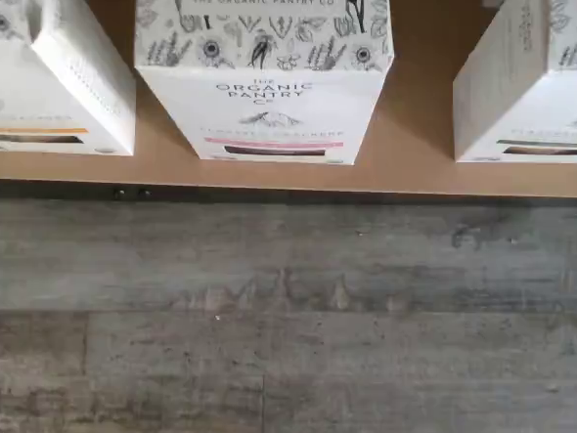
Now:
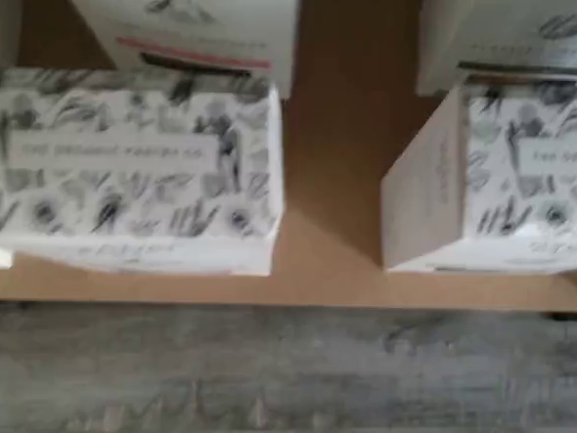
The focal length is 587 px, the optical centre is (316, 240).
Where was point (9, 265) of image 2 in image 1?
[131, 153]
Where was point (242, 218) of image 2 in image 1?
[365, 54]
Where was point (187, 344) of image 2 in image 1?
[275, 237]
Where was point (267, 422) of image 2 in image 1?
[347, 305]
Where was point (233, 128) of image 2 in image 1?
out of view
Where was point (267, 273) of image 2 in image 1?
[353, 163]
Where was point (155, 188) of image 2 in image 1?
[296, 29]
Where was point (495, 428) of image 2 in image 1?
[553, 315]
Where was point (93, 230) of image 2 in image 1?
[248, 64]
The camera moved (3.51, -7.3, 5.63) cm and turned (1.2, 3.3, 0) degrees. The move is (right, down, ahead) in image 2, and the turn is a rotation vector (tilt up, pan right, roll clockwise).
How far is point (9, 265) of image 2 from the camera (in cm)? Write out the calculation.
Same point in image 1: (131, 153)
Lens distortion: small
With the camera's turn undone = (131, 153) rotated by (-1.2, -3.3, 0) degrees = (94, 164)
Shift in y = 164 - 265 = -101 px
Pixels from centre = 164 - 240 = -76 px
Depth = (focal length · move down - pixels from centre · move ahead) / shift = (587 · (-7.3) - (-76) · 5.63) / (-101) = (-4285.1 - (-427.88)) / (-101) = -3857.22 / (-101) = 38.2 cm
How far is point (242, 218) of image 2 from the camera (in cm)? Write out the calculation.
Same point in image 1: (365, 54)
Lens distortion: small
With the camera's turn undone = (365, 54) rotated by (-1.2, -3.3, 0) degrees = (331, 68)
Shift in y = 68 - 218 = -150 px
Pixels from centre = 68 - 240 = -172 px
Depth = (focal length · move down - pixels from centre · move ahead) / shift = (587 · (-7.3) - (-172) · 5.63) / (-150) = (-4285.1 - (-968.36)) / (-150) = -3316.74 / (-150) = 22.1 cm
